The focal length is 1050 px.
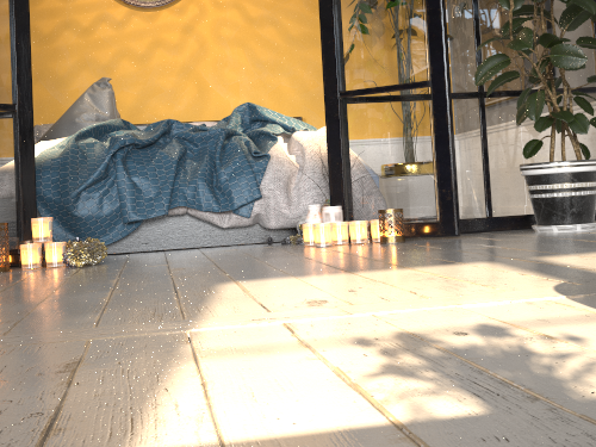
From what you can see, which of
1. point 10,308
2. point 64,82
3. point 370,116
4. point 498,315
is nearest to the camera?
point 498,315

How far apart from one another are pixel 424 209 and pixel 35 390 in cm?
325

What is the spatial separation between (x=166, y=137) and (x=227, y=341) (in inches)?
148

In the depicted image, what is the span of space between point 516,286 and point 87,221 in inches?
124

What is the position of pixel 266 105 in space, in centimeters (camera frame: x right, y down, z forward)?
(-22, -82, 736)

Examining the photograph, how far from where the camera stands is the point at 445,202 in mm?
4382

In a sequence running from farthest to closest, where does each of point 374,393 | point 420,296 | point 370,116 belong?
point 370,116
point 420,296
point 374,393

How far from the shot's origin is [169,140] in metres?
5.32

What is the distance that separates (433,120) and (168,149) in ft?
4.72

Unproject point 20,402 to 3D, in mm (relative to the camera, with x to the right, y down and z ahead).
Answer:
(-311, 199, 1257)

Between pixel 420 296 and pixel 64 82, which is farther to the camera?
pixel 64 82

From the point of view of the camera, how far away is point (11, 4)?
448 cm

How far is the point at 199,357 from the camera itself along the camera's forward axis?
4.92ft

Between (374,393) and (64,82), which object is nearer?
(374,393)

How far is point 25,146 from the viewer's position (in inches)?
178

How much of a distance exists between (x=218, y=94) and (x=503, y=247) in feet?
13.4

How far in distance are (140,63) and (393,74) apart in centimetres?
314

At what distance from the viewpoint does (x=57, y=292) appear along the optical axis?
2.88 m

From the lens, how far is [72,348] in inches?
67.3

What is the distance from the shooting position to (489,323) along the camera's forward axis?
1622 mm

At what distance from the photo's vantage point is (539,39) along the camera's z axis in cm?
439

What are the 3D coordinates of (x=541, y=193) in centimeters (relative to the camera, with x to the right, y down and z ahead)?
(103, -12, 438)

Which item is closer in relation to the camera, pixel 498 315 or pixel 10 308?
pixel 498 315
